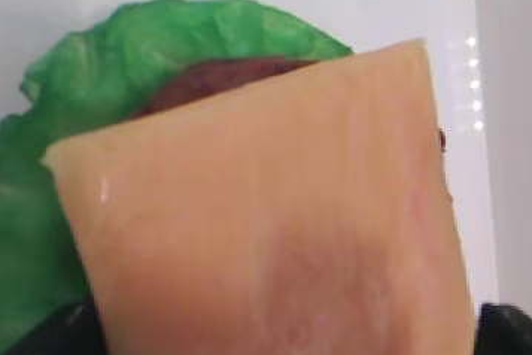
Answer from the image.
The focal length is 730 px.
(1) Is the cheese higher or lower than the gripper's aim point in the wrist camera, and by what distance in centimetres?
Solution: down: 1 centimetre
